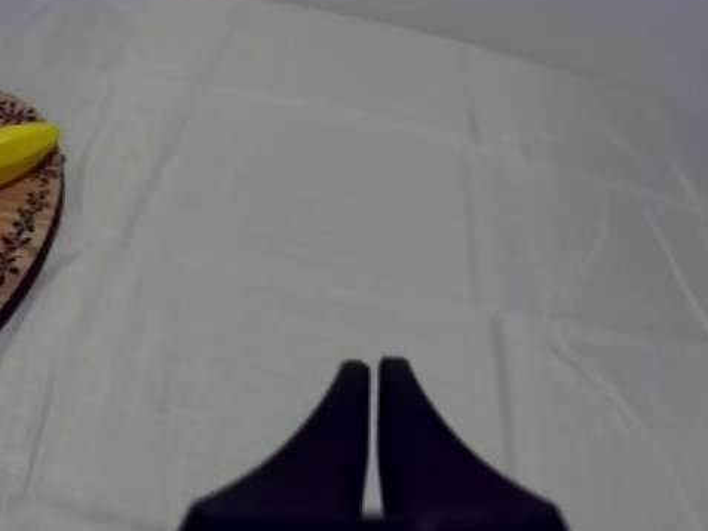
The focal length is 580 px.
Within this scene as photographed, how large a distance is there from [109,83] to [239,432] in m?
0.34

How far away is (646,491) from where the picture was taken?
278 millimetres

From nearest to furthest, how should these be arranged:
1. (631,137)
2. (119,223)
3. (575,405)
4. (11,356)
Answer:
(11,356) → (575,405) → (119,223) → (631,137)

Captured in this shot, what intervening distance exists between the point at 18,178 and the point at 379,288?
26.3cm

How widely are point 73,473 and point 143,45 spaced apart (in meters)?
0.41

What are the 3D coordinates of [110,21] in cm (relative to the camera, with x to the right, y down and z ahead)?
(-25.6, -25.2, 52.3)

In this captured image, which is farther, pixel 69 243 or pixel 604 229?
pixel 604 229

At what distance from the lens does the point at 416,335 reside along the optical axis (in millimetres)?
331

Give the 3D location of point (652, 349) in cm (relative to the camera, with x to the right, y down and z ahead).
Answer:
(20.3, 5.8, 35.4)

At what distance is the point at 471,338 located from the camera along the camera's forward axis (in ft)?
1.10

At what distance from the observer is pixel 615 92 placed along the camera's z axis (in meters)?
0.60

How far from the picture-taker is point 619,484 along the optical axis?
0.28 meters

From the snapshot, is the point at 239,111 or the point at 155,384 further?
the point at 239,111

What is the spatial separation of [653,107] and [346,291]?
479 millimetres

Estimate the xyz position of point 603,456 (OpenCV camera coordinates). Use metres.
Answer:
(0.139, 0.108, 0.291)

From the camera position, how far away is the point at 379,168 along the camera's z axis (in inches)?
16.95

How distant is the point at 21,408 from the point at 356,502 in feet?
0.86

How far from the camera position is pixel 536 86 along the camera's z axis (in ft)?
1.86

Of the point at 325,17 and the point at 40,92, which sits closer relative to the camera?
the point at 40,92

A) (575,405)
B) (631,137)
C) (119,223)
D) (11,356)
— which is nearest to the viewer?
(11,356)

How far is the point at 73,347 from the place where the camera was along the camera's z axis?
0.938ft

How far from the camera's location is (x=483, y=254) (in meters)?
0.39

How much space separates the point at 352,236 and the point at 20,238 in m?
0.22
